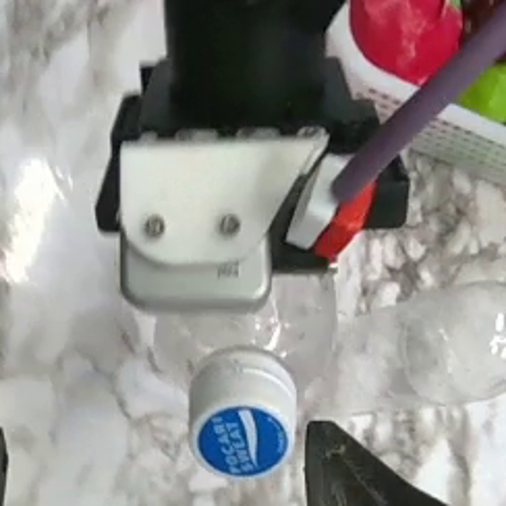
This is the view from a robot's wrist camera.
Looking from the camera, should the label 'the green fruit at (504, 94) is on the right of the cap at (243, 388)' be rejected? no
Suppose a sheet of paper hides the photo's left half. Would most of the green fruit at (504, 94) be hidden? no
